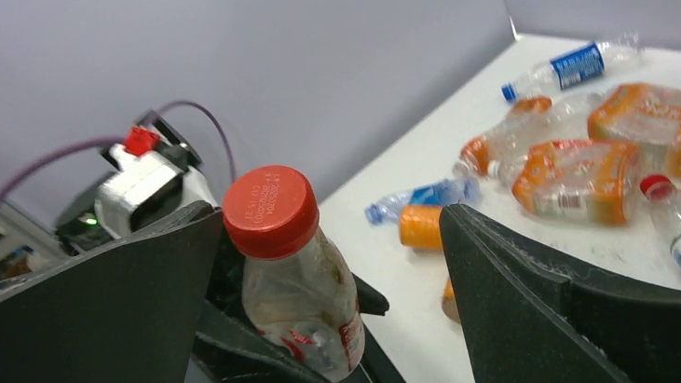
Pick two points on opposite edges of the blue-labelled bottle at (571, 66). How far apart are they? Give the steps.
True span ≈ 6.1 cm
Edge pixels: (566, 53), (578, 84)
Apparent span = √((578 − 566)² + (84 − 53)²) = 33 px
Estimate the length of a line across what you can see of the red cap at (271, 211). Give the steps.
True span ≈ 3.6 cm
Edge pixels: (225, 227), (315, 198)
Apparent span = √((315 − 225)² + (227 − 198)²) = 95 px
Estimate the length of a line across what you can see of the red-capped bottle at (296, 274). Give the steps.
True span ≈ 5.8 cm
Edge pixels: (242, 300), (341, 254)
Apparent span = √((341 − 242)² + (300 − 254)²) = 109 px
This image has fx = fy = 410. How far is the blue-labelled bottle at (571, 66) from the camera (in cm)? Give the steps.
Depth = focal length × true span ÷ apparent span = 410 × 6.1 ÷ 33 = 75.8 cm
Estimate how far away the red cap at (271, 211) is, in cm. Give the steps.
Depth = focal length × true span ÷ apparent span = 410 × 3.6 ÷ 95 = 15.5 cm
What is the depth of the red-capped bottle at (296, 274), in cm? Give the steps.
Depth = focal length × true span ÷ apparent span = 410 × 5.8 ÷ 109 = 21.8 cm
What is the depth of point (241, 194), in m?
0.159
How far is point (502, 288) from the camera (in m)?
0.097
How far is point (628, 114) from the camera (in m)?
0.561
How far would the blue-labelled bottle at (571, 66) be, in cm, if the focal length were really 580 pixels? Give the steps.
Depth = focal length × true span ÷ apparent span = 580 × 6.1 ÷ 33 = 107.2 cm
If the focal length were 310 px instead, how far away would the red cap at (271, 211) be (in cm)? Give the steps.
Depth = focal length × true span ÷ apparent span = 310 × 3.6 ÷ 95 = 11.7 cm
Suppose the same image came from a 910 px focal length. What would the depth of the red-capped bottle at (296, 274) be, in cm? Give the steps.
Depth = focal length × true span ÷ apparent span = 910 × 5.8 ÷ 109 = 48.4 cm
